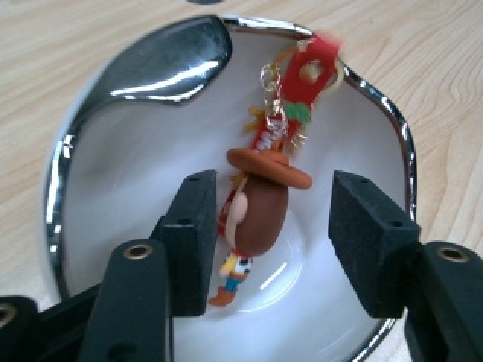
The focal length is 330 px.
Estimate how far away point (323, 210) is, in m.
0.166
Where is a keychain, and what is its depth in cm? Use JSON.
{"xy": [252, 213], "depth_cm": 11.9}
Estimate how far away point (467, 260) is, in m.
0.066
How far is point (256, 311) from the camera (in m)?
0.161
